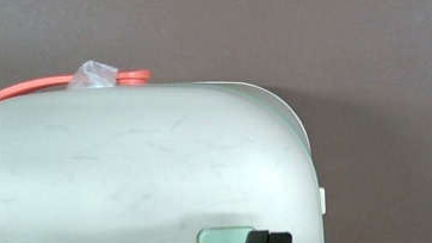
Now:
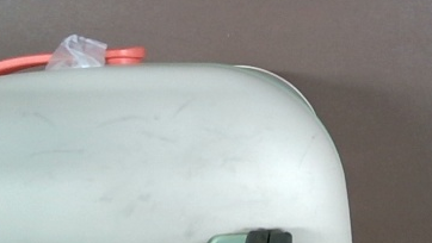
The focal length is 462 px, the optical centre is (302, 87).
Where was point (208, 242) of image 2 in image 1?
[198, 234]
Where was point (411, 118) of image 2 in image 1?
[392, 130]
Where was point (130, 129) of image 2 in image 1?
[136, 140]
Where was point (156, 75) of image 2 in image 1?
[158, 95]
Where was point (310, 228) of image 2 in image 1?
[283, 223]
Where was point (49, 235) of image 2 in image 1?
[68, 226]
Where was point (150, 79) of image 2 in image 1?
[153, 98]
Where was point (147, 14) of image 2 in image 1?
[154, 35]
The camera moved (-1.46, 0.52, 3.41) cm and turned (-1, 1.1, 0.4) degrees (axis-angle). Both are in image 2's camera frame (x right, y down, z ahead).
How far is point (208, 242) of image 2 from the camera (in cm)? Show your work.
In image 1: (198, 234)
Lens distortion: small
Without the rotation = (198, 234) rotated by (1, -1.1, -0.4) degrees = (190, 227)
Disparity in x = 190 - 208 = -18 px
Pixels from centre = 190 - 302 = -112 px
Depth = (focal length * move right - pixels from centre * move ahead) / disparity = (462 * (-1.46) - (-112) * 3.41) / (-18) = (-674.52 - (-381.92)) / (-18) = -292.6 / (-18) = 16.3 cm
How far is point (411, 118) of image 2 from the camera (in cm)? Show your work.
In image 1: (392, 130)
Lens distortion: small
Without the rotation = (392, 130) rotated by (1, -1.1, -0.4) degrees = (383, 121)
Disparity in x = 383 - 411 = -28 px
Pixels from centre = 383 - 302 = 81 px
Depth = (focal length * move right - pixels from centre * move ahead) / disparity = (462 * (-1.46) - 81 * 3.41) / (-28) = (-674.52 - 276.21) / (-28) = -950.73 / (-28) = 34.0 cm
